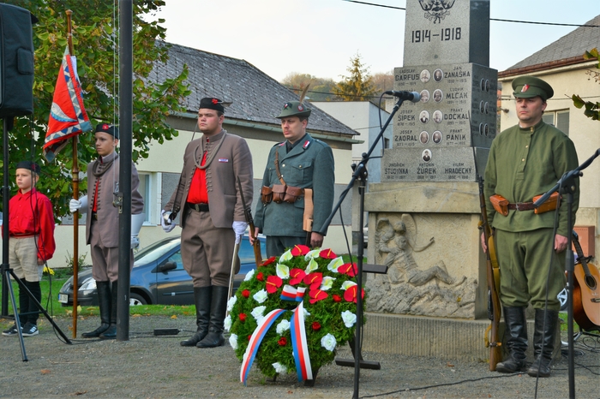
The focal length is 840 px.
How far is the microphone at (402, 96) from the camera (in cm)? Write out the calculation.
Edge pixels: (383, 93), (420, 97)
Physical size across the line of sight ≈ 24.6 cm
Size in pixels = sqrt((420 - 383)^2 + (97 - 93)^2) = 37 px
Depth = focal length * physical size / size in pixels = 840 * 24.6 / 37 = 558.5 cm
